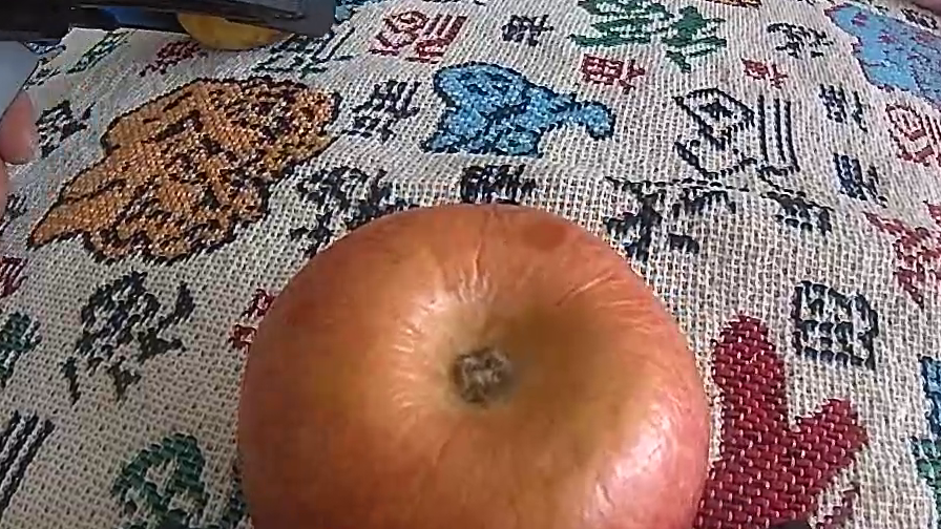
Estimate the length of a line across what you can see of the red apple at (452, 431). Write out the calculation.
True size ≈ 5.9 cm
Endpoints: (238, 416), (709, 451)
Size in the image = √((709 - 238)² + (451 - 416)²) = 472 px
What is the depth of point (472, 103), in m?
0.192
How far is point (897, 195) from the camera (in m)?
0.170
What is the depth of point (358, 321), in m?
0.072
